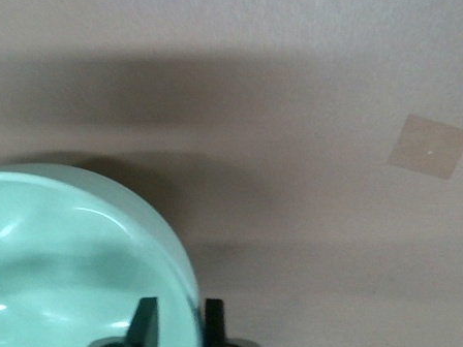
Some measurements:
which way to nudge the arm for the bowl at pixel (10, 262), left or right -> Left, judging by the image.
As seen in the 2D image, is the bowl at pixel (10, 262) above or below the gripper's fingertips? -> In the 2D image, the bowl at pixel (10, 262) is above the gripper's fingertips.
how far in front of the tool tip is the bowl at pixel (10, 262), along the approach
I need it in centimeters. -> The bowl at pixel (10, 262): 3.7 centimeters.
